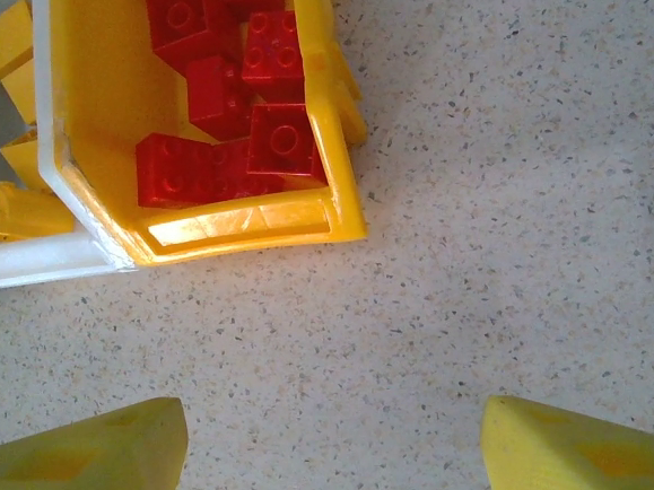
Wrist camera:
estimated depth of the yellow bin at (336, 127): 15.7 cm
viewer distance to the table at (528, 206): 20.3 cm
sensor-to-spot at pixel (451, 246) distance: 21.1 cm
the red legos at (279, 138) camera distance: 19.7 cm
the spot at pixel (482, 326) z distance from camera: 20.4 cm
